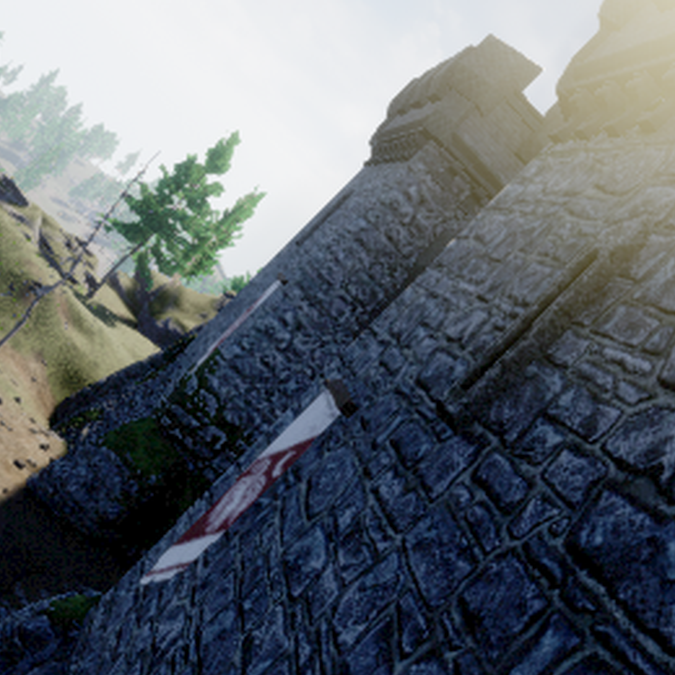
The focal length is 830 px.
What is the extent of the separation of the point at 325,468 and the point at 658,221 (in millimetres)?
4724

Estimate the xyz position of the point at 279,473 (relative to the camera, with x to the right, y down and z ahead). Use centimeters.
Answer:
(-68, 176, 1089)

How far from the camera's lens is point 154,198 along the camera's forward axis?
48340 millimetres

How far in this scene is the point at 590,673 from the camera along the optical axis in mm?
4274

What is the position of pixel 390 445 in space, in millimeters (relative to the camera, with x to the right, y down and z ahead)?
(611, 1152, 8820)

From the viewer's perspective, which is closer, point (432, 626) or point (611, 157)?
point (432, 626)

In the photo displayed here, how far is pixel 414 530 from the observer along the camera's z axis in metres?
6.97

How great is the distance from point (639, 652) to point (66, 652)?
10550 millimetres

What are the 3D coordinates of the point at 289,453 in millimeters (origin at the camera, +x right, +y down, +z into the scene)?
(-566, 1544, 11219)

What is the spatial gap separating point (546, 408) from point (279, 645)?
3.15m

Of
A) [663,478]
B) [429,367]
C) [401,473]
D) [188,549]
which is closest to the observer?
[663,478]

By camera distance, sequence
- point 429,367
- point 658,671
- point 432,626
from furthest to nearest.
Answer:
point 429,367 → point 432,626 → point 658,671

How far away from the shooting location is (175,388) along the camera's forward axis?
2604 cm

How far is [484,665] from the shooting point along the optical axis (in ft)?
16.2

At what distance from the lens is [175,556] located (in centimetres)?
1179

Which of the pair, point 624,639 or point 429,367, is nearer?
point 624,639

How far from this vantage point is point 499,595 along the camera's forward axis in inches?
210

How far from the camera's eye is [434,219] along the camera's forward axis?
2360 cm

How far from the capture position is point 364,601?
675cm

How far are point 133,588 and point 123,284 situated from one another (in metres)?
50.8

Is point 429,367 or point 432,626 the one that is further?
point 429,367

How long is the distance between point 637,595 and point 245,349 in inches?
779

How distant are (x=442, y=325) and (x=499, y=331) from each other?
1707 millimetres
